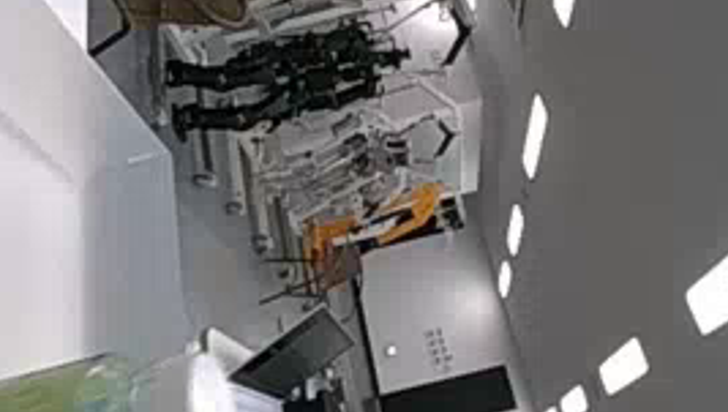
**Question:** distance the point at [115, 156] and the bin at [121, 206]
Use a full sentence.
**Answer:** From the point at [115, 156] to the bin at [121, 206] it is 4.3 centimeters.

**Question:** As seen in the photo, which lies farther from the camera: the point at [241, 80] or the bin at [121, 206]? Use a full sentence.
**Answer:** Of the point at [241, 80] and the bin at [121, 206], the one farther from the camera is the point at [241, 80].

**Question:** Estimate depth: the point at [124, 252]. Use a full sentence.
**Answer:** The distance from the camera to the point at [124, 252] is 50.6 centimeters.

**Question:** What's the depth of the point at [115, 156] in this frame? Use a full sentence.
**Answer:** The depth of the point at [115, 156] is 52.4 centimeters.

